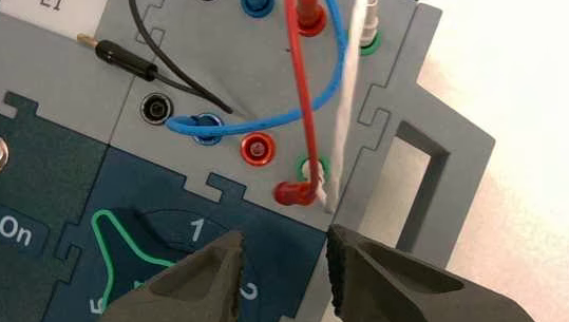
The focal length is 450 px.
the depth at the spot at pixel (x=258, y=209)?
[A] 0.071 m
[B] 0.297 m
[C] 0.114 m
[D] 0.184 m
[D] 0.184 m
Please tell me the depth of the spot at pixel (x=268, y=270) as seen from the camera.
[A] 0.183 m
[B] 0.052 m
[C] 0.079 m
[D] 0.120 m
[A] 0.183 m
The spot at pixel (x=114, y=212) is how far from the camera?
[A] 0.579 m
[B] 1.069 m
[C] 0.313 m
[D] 0.170 m
[D] 0.170 m
For the spot at pixel (x=517, y=209) and the spot at pixel (x=216, y=14), whose distance to the camera is larger?
[A] the spot at pixel (x=517, y=209)
[B] the spot at pixel (x=216, y=14)
[A] the spot at pixel (x=517, y=209)
